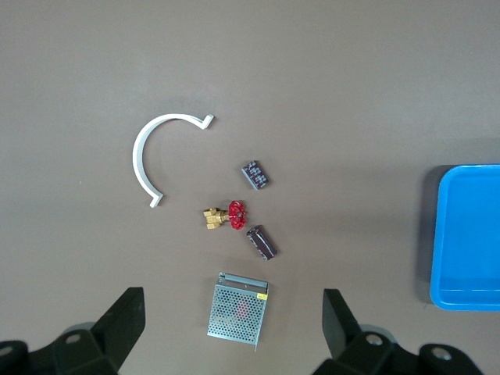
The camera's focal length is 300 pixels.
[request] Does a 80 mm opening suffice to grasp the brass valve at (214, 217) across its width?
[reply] yes
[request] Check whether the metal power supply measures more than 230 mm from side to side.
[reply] no
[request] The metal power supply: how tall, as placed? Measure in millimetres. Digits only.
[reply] 39
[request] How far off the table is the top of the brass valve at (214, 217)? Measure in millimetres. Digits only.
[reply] 26
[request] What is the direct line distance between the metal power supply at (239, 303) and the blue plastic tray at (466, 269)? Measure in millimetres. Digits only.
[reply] 424
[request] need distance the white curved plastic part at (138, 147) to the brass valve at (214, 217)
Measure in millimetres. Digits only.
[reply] 186
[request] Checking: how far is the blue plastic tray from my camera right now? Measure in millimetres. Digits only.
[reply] 555
